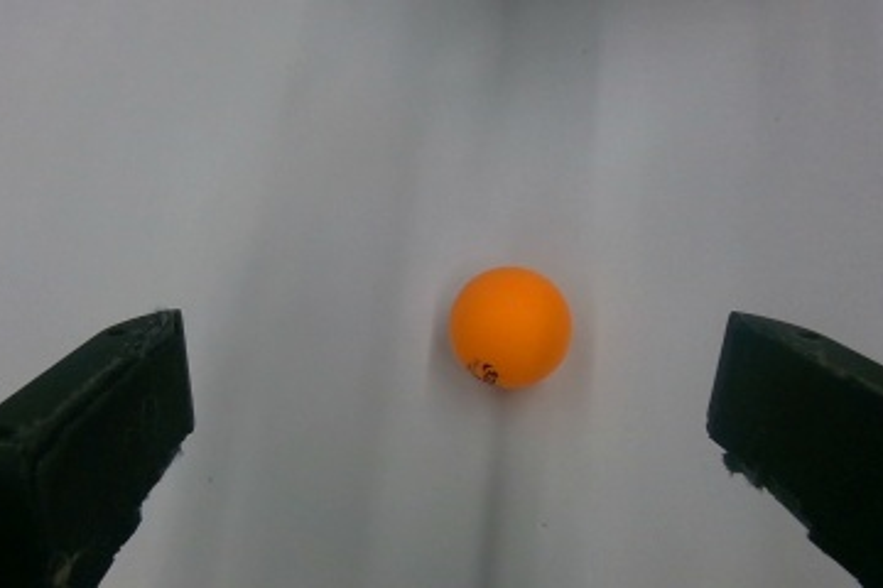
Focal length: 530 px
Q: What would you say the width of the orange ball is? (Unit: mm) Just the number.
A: 38
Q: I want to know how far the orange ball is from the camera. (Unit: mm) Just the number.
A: 164
